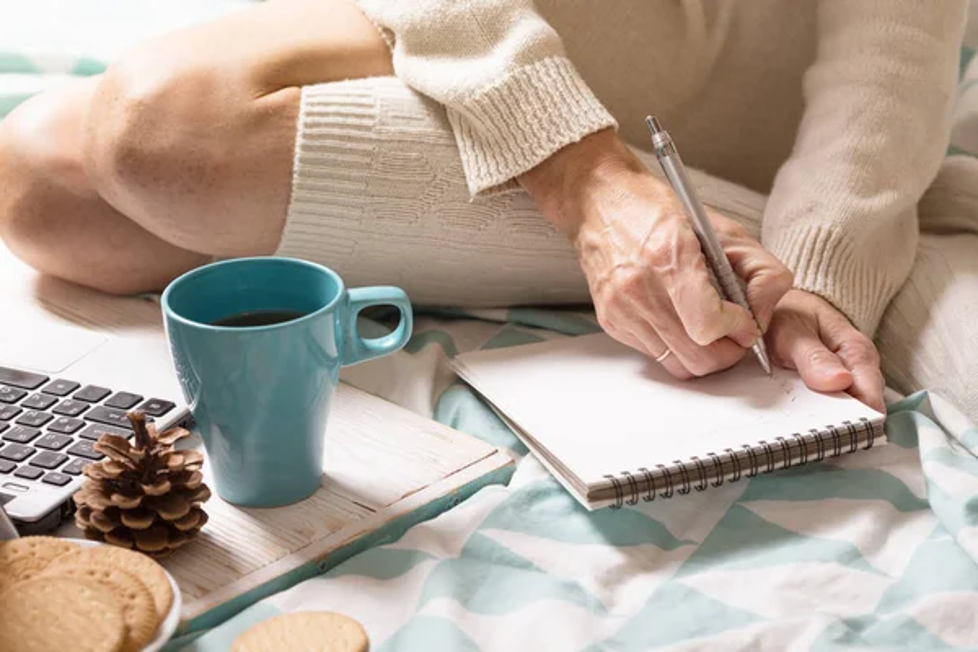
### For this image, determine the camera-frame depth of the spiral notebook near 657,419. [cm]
85.4 cm

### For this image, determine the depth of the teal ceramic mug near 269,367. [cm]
76.7 cm

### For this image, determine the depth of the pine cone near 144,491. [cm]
77.1 cm

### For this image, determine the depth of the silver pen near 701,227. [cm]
87.4 cm

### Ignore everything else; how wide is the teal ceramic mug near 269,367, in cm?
10.7 cm

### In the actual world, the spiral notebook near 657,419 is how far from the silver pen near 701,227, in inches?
3.8 in

